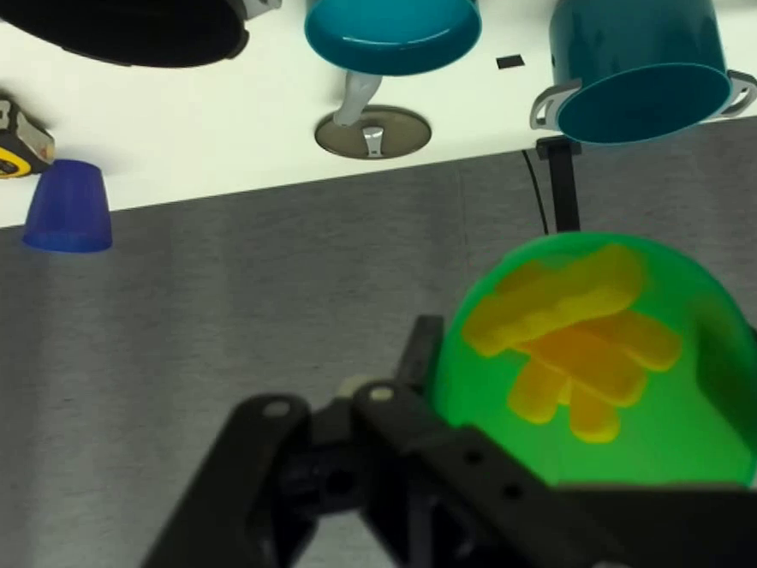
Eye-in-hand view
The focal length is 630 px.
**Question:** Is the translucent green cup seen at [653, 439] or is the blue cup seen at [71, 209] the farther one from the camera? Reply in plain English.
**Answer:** When the translucent green cup seen at [653, 439] and the blue cup seen at [71, 209] are compared by camera distance, the farther is the blue cup.

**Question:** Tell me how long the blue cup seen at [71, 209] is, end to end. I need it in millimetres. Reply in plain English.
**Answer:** Tip to tip, the blue cup seen at [71, 209] measures about 88 mm.

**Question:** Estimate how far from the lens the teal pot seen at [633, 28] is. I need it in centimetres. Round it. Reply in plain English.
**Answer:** In camera coordinates, the teal pot seen at [633, 28] has a depth of 37 cm.

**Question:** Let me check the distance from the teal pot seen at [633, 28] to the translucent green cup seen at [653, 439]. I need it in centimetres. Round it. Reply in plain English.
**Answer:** distance from the teal pot seen at [633, 28] to the translucent green cup seen at [653, 439] is roughly 29 cm

